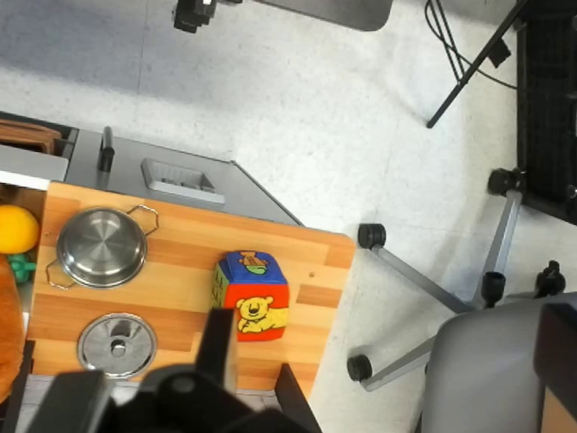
### In 'from the camera, the printed block at pixel column 253, row 295 is on the ___ of the lid', which option is correct, left or right?
right

### If the camera were pointing due north, would the printed block at pixel column 253, row 295 be west or east of the lid?
east

